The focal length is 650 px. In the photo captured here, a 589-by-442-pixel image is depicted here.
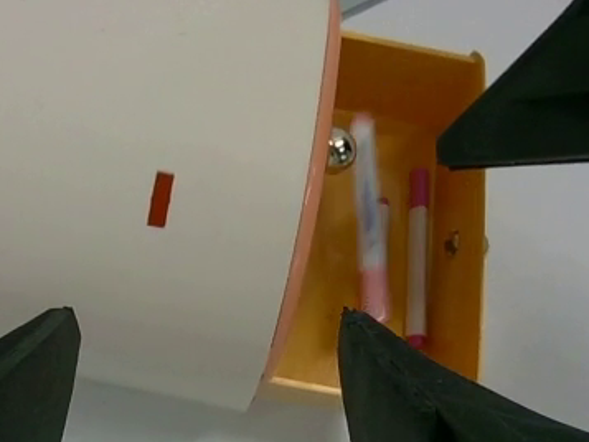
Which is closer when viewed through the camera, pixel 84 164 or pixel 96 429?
pixel 84 164

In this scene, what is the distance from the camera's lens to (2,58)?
10.15 inches

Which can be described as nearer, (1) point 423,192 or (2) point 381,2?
(1) point 423,192

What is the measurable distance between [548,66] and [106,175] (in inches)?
6.88

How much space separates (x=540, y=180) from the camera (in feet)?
1.946

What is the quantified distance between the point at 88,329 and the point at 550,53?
21.8cm

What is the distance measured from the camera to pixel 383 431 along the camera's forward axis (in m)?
0.109

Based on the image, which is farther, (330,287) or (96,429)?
(96,429)

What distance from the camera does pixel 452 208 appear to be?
1.320ft

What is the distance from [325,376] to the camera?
1.252 ft

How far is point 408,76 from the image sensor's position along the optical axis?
422 millimetres

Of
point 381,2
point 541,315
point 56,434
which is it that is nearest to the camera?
point 56,434

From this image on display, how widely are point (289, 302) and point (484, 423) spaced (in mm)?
188

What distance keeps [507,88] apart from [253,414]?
30.0 cm

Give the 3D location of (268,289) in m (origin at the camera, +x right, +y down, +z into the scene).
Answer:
(-0.011, 0.028, 0.262)

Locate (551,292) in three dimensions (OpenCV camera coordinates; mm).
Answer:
(210, 59, 550)

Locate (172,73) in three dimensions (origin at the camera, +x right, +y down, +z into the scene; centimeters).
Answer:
(-5.1, -6.1, 26.6)

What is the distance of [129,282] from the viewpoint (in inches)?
10.31

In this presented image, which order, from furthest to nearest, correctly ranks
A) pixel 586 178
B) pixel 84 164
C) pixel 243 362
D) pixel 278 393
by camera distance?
pixel 586 178 → pixel 278 393 → pixel 243 362 → pixel 84 164

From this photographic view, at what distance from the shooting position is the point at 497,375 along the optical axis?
1.678ft

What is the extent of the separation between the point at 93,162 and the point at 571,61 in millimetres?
186

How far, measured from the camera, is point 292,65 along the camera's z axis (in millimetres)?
276

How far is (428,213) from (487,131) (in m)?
0.166
